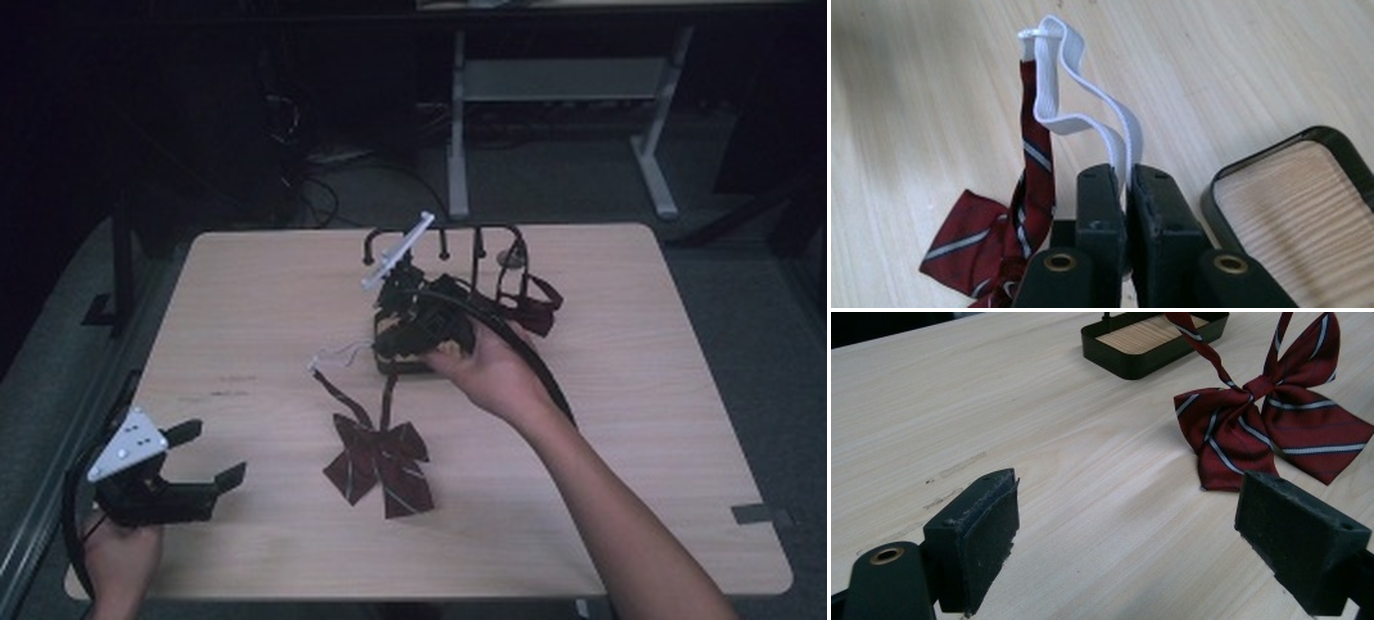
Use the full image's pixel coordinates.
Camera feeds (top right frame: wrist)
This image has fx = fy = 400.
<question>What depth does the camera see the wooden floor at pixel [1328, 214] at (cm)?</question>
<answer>I'd say 26.5 cm.</answer>
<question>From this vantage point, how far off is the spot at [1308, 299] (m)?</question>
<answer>I'd say 0.247 m.</answer>
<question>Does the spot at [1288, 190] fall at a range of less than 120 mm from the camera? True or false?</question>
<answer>False</answer>
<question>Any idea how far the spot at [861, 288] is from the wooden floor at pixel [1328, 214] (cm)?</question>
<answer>About 30.6 cm.</answer>
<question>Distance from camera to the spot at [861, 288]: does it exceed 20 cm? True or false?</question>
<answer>True</answer>
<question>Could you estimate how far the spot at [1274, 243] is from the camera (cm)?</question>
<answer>About 25.8 cm.</answer>
